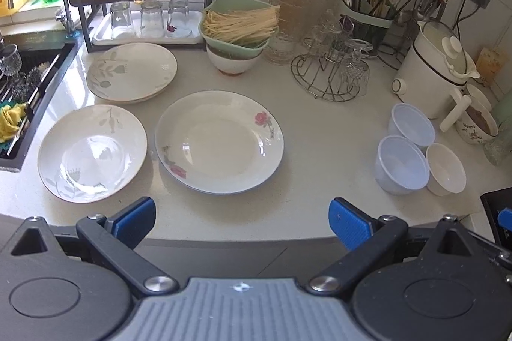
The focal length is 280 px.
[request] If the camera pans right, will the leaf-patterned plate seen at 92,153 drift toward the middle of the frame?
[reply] no
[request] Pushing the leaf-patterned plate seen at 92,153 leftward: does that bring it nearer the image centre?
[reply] no
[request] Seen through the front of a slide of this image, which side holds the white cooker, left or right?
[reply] right
